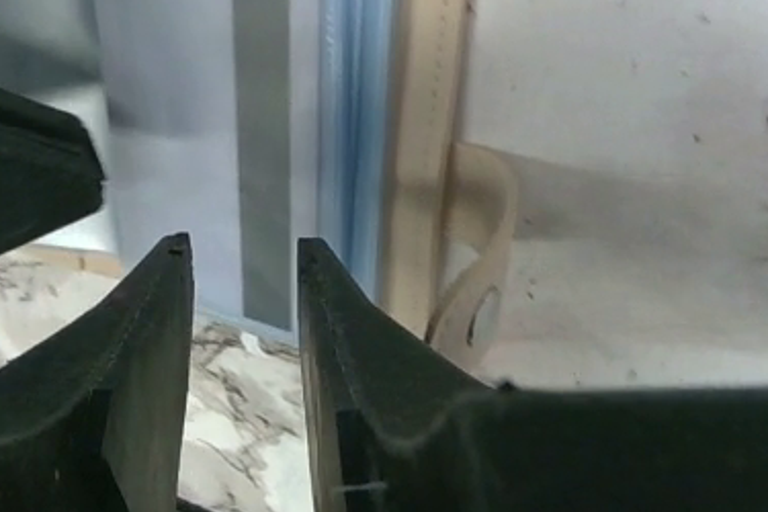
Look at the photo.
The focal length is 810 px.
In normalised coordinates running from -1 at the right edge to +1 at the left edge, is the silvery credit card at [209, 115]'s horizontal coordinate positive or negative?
Positive
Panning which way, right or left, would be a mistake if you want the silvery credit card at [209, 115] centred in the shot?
Right
